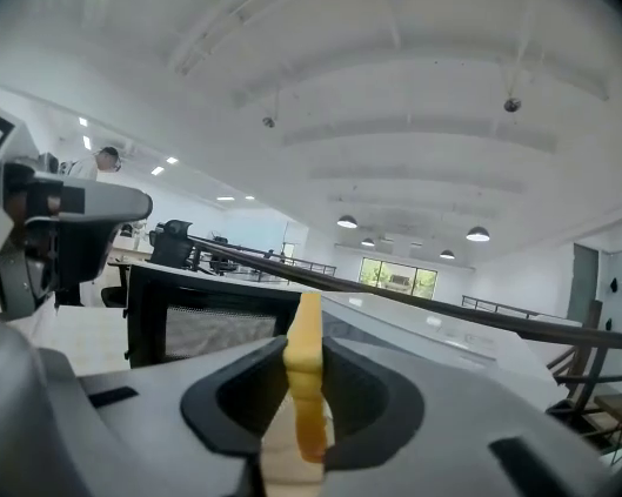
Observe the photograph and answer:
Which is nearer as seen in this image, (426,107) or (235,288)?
(235,288)

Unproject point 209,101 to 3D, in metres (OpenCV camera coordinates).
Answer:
(-1.899, -2.844, 2.539)

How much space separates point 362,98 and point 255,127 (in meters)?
2.384

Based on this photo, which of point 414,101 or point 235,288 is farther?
point 414,101

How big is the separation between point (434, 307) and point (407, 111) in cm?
329.0

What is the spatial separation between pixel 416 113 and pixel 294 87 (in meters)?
2.094

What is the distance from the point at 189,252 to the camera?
136.5cm

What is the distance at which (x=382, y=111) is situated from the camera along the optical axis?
8.358 feet

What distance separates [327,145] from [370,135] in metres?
1.067

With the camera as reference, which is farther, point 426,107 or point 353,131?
point 353,131

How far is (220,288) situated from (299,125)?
13.467 feet

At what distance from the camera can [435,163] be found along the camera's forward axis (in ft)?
10.785

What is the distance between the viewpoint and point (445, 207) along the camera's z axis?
4.610 m

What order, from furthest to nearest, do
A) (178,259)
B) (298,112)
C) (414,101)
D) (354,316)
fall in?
(298,112) > (414,101) > (178,259) > (354,316)

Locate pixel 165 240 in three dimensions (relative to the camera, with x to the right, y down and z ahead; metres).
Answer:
(-1.394, -0.086, 1.401)

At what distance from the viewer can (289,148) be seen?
13.909 feet

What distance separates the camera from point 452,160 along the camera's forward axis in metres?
2.975

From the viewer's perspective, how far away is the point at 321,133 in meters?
3.519

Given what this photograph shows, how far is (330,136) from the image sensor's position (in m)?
3.498

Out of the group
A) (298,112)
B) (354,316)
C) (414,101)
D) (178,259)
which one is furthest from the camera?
(298,112)

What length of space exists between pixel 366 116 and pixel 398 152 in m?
1.118

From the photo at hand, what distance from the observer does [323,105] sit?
8.964 ft

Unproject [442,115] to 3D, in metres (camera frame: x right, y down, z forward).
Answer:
(2.189, -2.194, 2.162)
